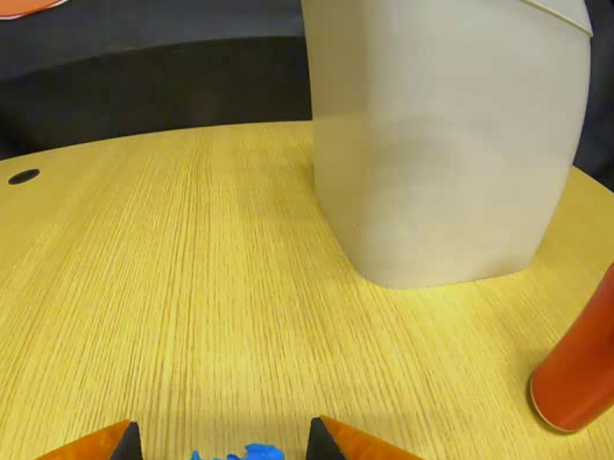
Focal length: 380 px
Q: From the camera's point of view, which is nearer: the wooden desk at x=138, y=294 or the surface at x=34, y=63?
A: The wooden desk at x=138, y=294.
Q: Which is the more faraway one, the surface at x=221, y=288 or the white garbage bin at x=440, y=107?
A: The surface at x=221, y=288.
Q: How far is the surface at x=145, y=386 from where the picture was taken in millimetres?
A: ~166 mm.
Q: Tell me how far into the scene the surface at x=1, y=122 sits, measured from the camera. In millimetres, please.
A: ~505 mm.
